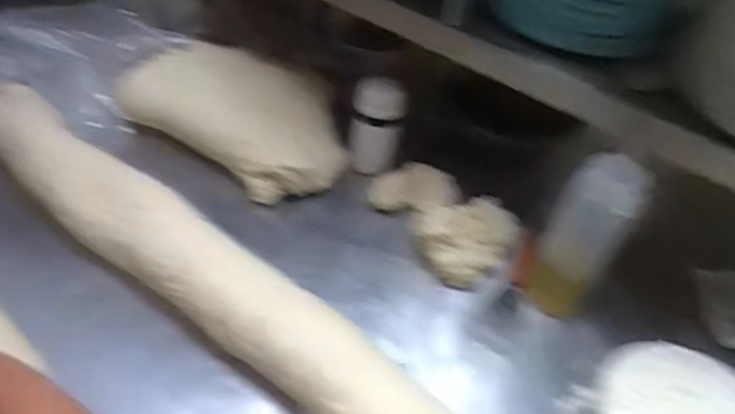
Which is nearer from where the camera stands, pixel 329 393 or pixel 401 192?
pixel 329 393

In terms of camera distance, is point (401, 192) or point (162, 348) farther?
point (401, 192)

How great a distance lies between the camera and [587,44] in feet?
2.653

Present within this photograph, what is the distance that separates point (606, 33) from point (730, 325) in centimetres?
44.7

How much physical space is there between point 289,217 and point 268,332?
0.274 metres

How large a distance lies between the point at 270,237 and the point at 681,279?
0.597m

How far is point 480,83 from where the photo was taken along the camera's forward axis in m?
0.902

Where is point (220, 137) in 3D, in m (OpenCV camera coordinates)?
(-0.251, -0.118, 1.050)

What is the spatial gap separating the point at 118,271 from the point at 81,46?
468 mm

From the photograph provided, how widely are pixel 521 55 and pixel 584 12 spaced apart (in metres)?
0.104

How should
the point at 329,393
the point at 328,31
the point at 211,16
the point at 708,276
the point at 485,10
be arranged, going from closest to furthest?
the point at 329,393 < the point at 485,10 < the point at 708,276 < the point at 328,31 < the point at 211,16

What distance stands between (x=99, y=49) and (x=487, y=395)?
33.02 inches

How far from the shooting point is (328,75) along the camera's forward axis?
110.0 cm

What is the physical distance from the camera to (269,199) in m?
0.953

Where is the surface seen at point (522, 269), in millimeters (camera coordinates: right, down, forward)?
(215, 86, 901)

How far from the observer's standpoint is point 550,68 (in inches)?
33.82

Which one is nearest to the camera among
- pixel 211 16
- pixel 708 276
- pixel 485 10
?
pixel 485 10

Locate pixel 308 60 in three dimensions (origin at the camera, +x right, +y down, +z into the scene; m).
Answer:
(-0.107, -0.263, 1.109)

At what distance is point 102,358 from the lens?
0.742 meters

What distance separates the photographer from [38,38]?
105.7 centimetres

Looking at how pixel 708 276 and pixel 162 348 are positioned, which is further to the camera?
pixel 708 276

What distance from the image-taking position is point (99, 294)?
2.666 ft

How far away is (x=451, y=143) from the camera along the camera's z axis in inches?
38.69
